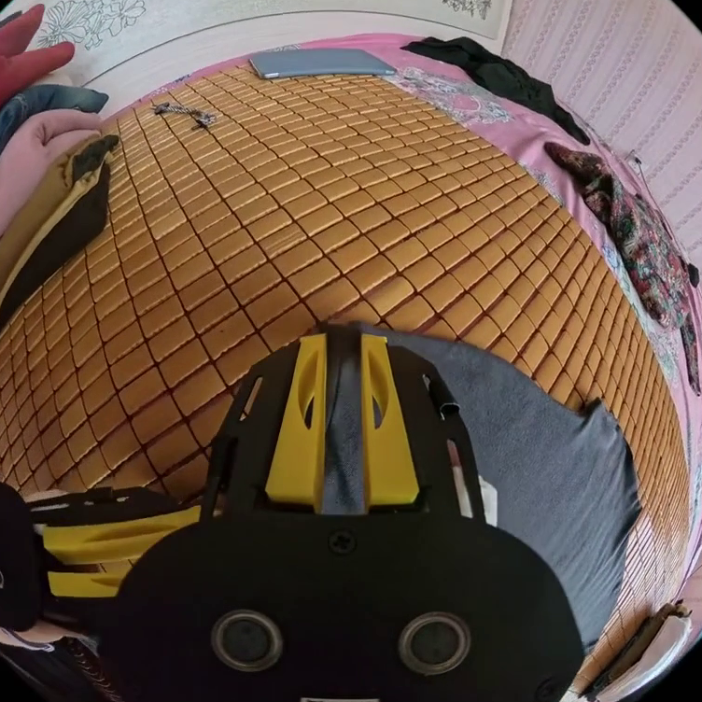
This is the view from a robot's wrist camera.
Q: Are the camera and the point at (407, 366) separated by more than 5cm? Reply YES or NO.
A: YES
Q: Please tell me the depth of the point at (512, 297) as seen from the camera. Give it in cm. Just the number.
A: 17.7
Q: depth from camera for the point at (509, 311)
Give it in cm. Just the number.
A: 17.2
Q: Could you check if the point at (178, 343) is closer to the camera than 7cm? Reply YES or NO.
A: NO
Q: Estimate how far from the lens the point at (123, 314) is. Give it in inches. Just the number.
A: 5.3
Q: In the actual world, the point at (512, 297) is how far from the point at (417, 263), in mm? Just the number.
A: 81
